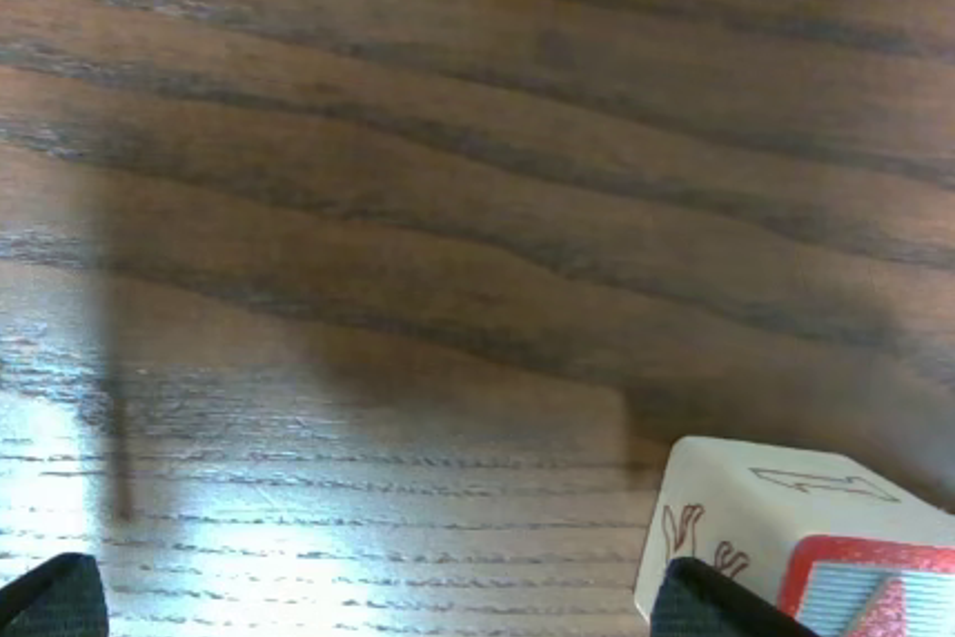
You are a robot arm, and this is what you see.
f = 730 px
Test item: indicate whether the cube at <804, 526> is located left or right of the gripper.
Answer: right
